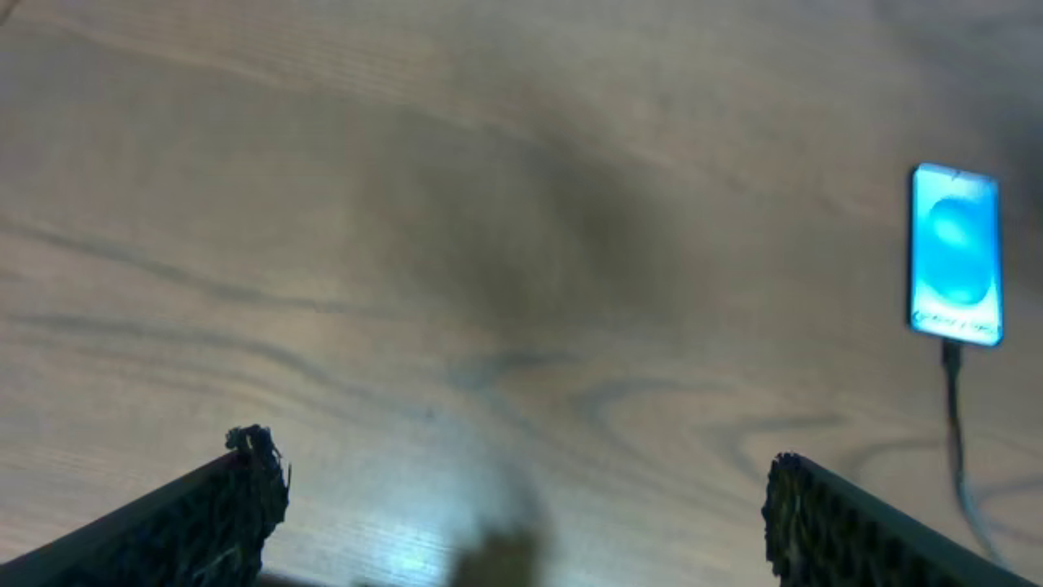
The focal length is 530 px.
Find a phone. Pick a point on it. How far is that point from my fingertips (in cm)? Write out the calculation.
Where the fingertips would meet: at (519, 481), depth ≈ 9.5 cm
Phone: at (954, 196), depth ≈ 46.8 cm
Forward = object depth - fingertip depth = 46.8 - 9.5 = 37.3 cm
Right of the fingertips ≈ 38.5 cm
Down from the fingertips ≈ -12.1 cm
Total distance = √(forward² + right² + down²) = √(37.3² + 38.5² + (-12.1)²) = 55.0 cm
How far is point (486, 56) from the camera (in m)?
0.49
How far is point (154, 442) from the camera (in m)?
0.38
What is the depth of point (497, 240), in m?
0.44
